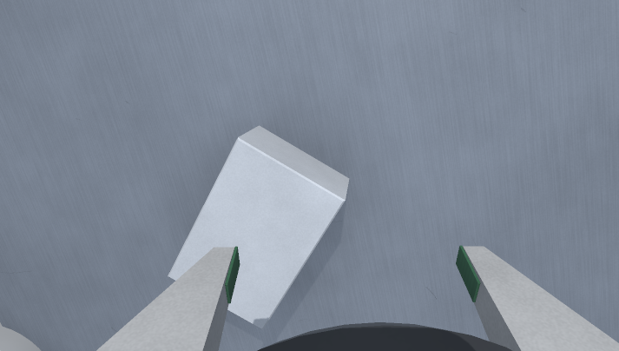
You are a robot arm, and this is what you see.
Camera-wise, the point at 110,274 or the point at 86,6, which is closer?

The point at 86,6, I think.

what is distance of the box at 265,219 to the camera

Approximately 7.8 inches.

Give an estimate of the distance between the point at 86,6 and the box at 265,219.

Around 5.9 inches, point to point.

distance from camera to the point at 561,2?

That's 7.5 inches.

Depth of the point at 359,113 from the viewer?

That's 8.6 inches.

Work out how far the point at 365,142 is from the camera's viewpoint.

Depth: 8.7 inches.

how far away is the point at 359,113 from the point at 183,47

Somewhere around 4.0 inches.

